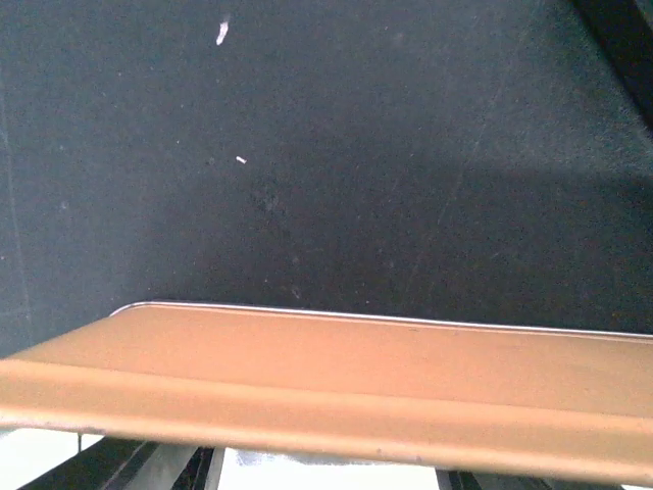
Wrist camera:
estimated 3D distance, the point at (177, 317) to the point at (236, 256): 2.1 cm
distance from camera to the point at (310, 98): 9.8 cm
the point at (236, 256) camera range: 10.3 cm
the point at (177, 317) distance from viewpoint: 9.3 cm
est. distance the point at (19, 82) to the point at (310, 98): 7.8 cm
